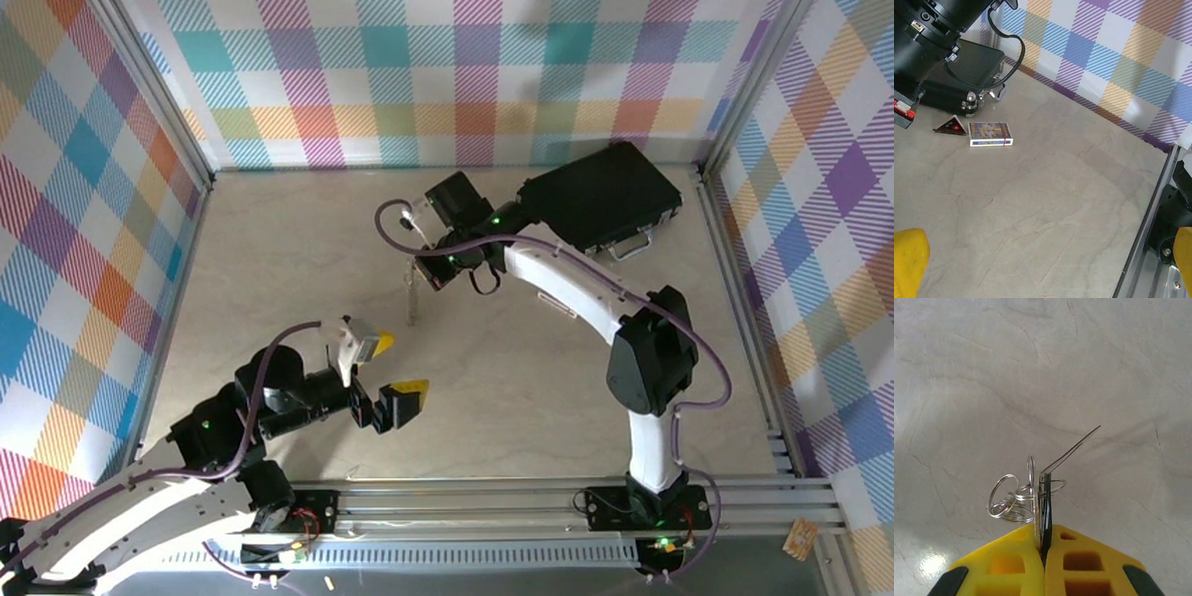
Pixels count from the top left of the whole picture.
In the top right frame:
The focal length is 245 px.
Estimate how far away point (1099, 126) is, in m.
0.69
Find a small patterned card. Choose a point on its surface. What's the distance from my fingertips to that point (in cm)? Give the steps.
Where the fingertips would meet: pixel (1050, 242), depth ≈ 9.3 cm
Small patterned card: pixel (991, 133), depth ≈ 51.4 cm
Ahead = object depth − fingertip depth = 51.4 − 9.3 = 42.1 cm
Right of the fingertips ≈ -12.2 cm
Down from the fingertips ≈ -6.9 cm
Distance = √(ahead² + right² + down²) = √(42.1² + (-12.2)² + (-6.9)²) = 44.4 cm
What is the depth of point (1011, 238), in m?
0.37
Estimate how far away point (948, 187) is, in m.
0.41
